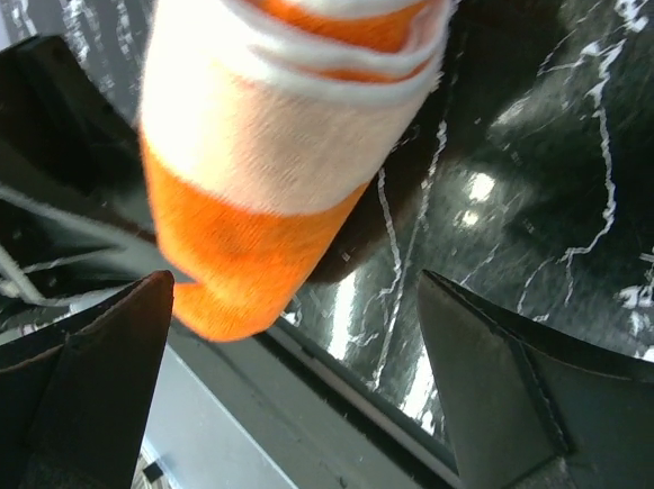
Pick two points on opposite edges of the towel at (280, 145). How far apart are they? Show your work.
Real span ≈ 7.6 cm
Endpoints: (142, 145), (393, 145)
Apparent span = 393 - 142 = 251 px
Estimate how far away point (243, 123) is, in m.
0.112
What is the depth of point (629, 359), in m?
0.075
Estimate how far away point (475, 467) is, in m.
0.101
